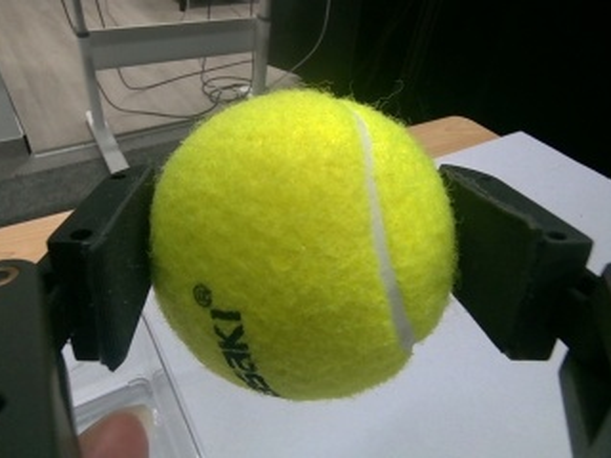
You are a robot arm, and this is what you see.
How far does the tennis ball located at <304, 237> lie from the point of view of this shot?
7.4 centimetres
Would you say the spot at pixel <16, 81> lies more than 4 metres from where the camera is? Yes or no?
no
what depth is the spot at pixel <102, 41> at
144.0 centimetres
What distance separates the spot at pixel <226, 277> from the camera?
7.7 centimetres
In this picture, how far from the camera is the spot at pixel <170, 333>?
28.6 centimetres
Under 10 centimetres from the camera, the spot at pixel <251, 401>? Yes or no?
no
